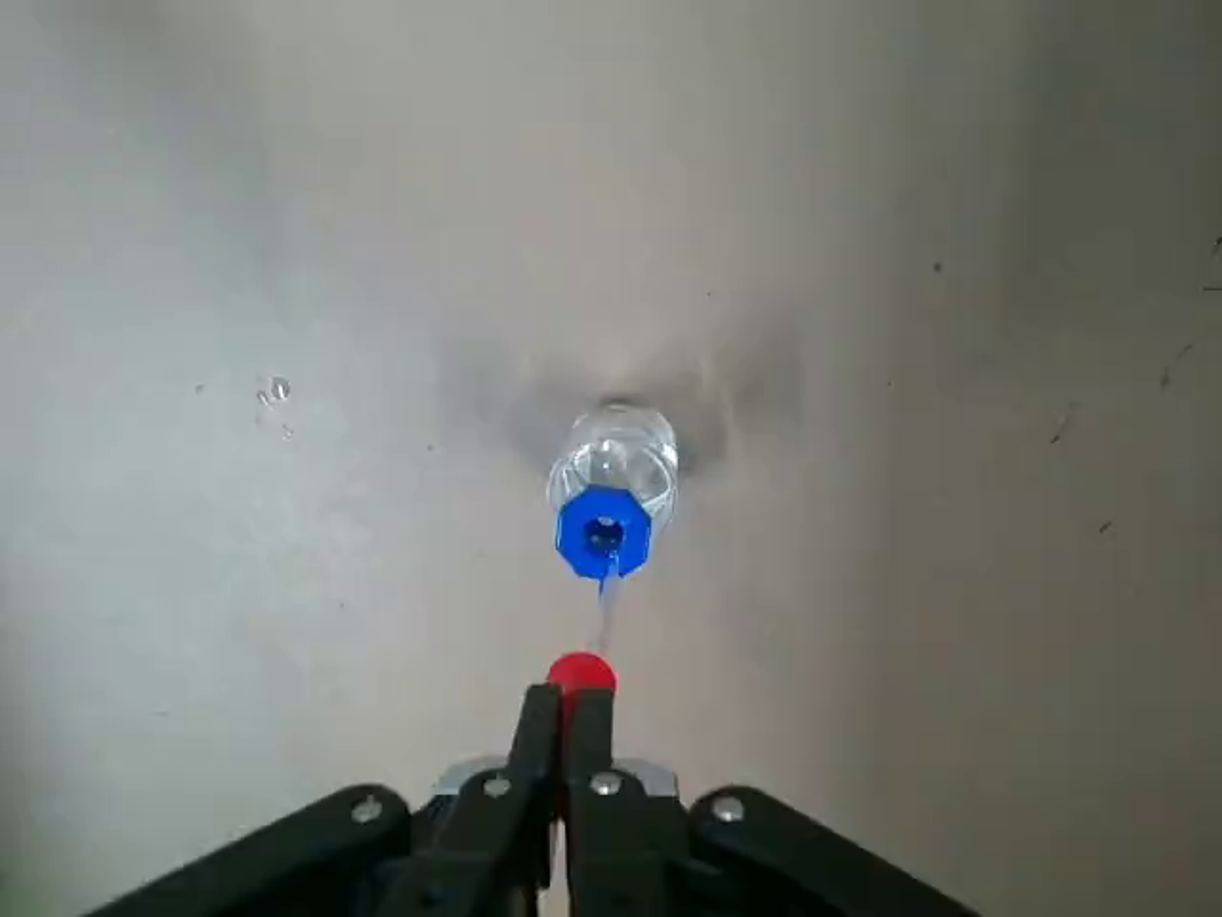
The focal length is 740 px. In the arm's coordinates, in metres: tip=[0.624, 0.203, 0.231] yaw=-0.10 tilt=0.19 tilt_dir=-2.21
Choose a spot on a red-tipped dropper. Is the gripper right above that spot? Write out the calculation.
Red-tipped dropper: pixel (579, 673)
Going straight down, the gripper lands at: (621, 524)
Gap right in the picture: about 0.002 m
Gap up in the picture: about 0.011 m, ignoring height (the point only appears below the landing spot because of the viewpoint)
Picture right, in the arm's axes = (cos(yaw), sin(yaw)) = (cos(-0.10), sin(-0.10)) = (0.995, -0.100)
Picture up, in the arm's axes = (-sin(yaw), cos(yaw)) = (0.100, 0.995)
Move = gap right * picture right + gap up * picture up = 0.002 * (0.995, -0.100) + 0.011 * (0.100, 0.995) = (0.003, 0.011) m
New position = tip + move = (0.624, 0.203) + (0.003, 0.011) = (0.627, 0.214) m
Distance to move = sqrt(0.003^2 + 0.011^2) = 0.011 m
Lined up (within 0.02 m)? 0.011 < 0.02, so yes
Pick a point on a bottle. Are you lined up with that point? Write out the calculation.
Bottle: pixel (611, 495)
Going straight down, the gripper lands at: (621, 524)
Gap right in the picture: about -0.003 m
Gap up in the picture: about 0.010 m
Picture right, in the arm's axes = (cos(yaw), sin(yaw)) = (cos(-0.10), sin(-0.10)) = (0.995, -0.100)
Picture up, in the arm's axes = (-sin(yaw), cos(yaw)) = (0.100, 0.995)
Move = gap right * picture right + gap up * picture up = -0.003 * (0.995, -0.100) + 0.010 * (0.100, 0.995) = (-0.002, 0.010) m
New position = tip + move = (0.624, 0.203) + (-0.002, 0.010) = (0.622, 0.213) m
Distance to move = sqrt((-0.002)^2 + 0.010^2) = 0.010 m
Lined up (within 0.02 m)? 0.010 < 0.02, so yes
